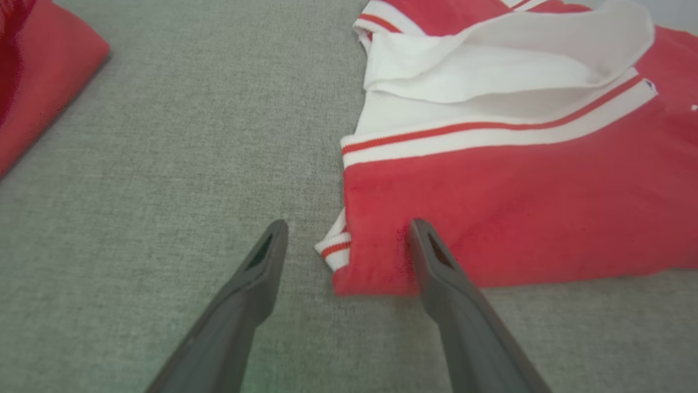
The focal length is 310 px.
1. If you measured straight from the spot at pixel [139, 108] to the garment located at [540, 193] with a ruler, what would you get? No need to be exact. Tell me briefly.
Close to 18 centimeters.
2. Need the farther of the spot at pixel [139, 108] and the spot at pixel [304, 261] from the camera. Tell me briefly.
Looks like the spot at pixel [139, 108].
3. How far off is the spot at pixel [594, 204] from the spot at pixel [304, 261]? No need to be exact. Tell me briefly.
That's roughly 12 centimeters.
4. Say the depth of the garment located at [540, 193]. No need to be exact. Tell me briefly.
Around 13 centimeters.
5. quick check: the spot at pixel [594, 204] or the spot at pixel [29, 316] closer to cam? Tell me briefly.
That would be the spot at pixel [29, 316].
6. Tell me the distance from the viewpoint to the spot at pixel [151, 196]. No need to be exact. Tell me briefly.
Depth: 12 centimeters.
